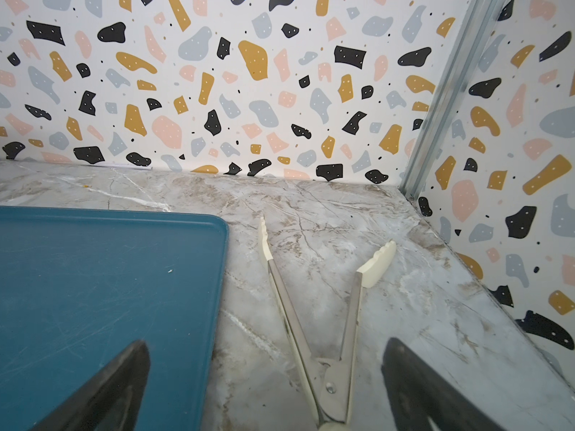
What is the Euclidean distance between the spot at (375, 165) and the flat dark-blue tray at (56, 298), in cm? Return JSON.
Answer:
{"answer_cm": 53.2}
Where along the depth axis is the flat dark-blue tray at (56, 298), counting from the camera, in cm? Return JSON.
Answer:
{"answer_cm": 20.8}
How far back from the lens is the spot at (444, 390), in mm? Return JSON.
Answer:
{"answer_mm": 71}
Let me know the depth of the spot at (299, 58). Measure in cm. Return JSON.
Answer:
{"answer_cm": 41.2}
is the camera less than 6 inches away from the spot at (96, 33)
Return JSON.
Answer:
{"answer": false}
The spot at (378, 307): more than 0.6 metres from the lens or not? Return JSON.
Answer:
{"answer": false}
